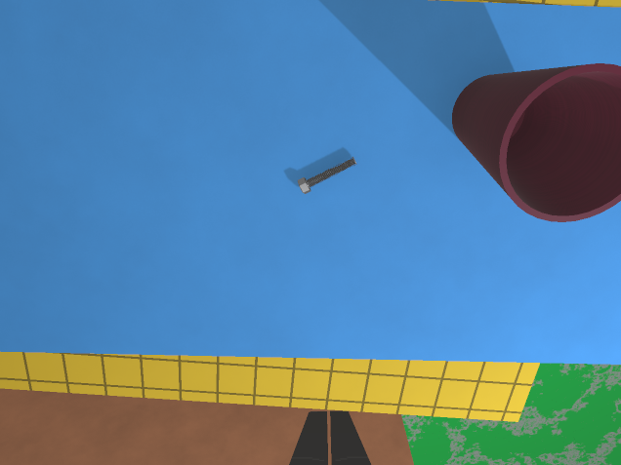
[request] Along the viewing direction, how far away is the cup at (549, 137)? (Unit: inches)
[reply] 9.8 in
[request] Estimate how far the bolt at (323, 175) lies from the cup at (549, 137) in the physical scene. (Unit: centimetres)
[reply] 13.3 cm
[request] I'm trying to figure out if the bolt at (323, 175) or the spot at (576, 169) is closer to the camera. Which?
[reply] the spot at (576, 169)
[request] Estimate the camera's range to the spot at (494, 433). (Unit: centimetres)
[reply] 161.6 cm
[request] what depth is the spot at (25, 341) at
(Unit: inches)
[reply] 13.5 in
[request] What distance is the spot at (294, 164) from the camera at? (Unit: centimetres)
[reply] 29.0 cm
